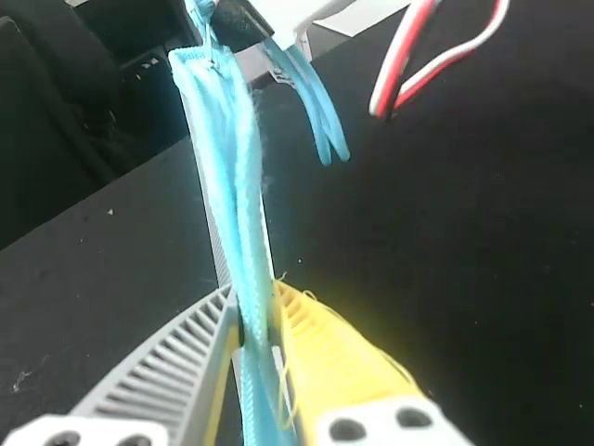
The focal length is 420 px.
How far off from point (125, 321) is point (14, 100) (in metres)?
0.421

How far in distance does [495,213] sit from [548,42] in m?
0.227

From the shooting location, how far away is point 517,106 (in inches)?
15.12

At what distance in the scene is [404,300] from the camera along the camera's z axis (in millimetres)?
300

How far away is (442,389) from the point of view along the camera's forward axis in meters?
0.257

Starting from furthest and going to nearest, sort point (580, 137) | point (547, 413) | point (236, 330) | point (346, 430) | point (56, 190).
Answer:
point (56, 190) > point (580, 137) > point (547, 413) > point (236, 330) > point (346, 430)

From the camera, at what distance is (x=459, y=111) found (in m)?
0.402

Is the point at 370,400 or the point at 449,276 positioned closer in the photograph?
the point at 370,400

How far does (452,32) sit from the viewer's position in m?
0.487

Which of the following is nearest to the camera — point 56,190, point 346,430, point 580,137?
point 346,430

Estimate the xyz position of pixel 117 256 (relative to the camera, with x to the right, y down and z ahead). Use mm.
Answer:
(-168, 39, 421)

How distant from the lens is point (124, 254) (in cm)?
42.1

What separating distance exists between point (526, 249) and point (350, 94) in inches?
10.09

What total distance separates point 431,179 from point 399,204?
0.037 metres

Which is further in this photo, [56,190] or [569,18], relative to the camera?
[56,190]

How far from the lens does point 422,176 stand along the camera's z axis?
0.367 meters

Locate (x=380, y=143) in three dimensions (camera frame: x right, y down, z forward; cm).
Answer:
(9.0, -7.1, 40.8)

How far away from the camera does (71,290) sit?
1.351ft

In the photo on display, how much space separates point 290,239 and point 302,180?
69mm

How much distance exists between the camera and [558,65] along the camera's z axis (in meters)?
0.401

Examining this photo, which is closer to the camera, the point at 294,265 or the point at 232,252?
the point at 232,252

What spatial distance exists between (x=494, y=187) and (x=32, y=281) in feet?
1.471

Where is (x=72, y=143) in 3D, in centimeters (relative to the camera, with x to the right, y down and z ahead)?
(-34.2, -11.8, 68.0)
